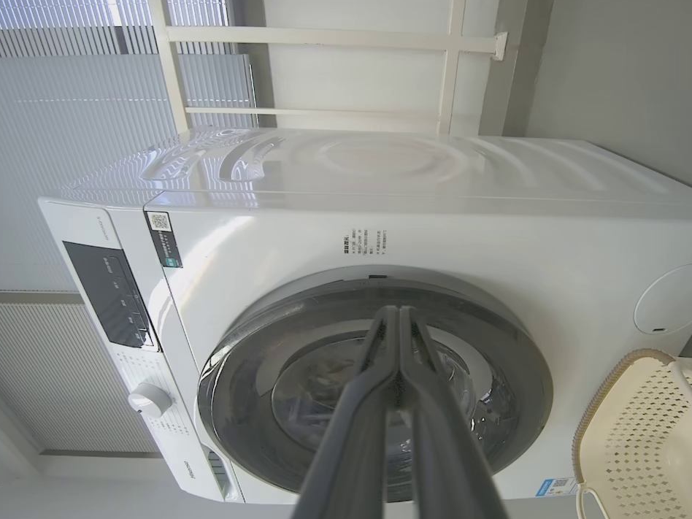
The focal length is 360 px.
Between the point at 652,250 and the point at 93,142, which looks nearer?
the point at 652,250

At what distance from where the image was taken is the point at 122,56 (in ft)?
3.392

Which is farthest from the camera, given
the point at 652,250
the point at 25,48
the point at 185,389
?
the point at 25,48

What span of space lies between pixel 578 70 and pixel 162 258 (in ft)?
2.954

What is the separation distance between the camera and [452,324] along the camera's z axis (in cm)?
36.5

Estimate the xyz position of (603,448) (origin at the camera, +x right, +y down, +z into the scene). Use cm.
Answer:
(37.9, 28.1, 48.6)

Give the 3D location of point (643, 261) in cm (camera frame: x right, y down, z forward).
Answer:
(33.5, 0.3, 36.7)

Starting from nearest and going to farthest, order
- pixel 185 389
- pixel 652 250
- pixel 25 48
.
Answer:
pixel 652 250, pixel 185 389, pixel 25 48

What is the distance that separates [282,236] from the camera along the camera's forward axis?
15.11 inches

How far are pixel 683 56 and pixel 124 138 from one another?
1.338 meters

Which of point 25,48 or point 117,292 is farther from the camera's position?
point 25,48

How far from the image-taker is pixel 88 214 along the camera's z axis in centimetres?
38.8

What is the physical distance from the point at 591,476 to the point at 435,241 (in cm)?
43.0

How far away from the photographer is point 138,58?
3.388ft

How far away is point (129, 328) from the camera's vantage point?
0.462m

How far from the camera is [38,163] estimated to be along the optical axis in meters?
1.194

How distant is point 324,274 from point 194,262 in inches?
5.59

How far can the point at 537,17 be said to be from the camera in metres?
0.849

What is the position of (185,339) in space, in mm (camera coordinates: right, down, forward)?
(-195, 98, 465)

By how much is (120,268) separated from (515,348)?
1.449 feet

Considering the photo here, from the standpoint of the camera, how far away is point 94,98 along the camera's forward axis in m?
1.091

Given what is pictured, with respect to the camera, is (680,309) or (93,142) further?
(93,142)

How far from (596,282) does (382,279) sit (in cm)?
25.0
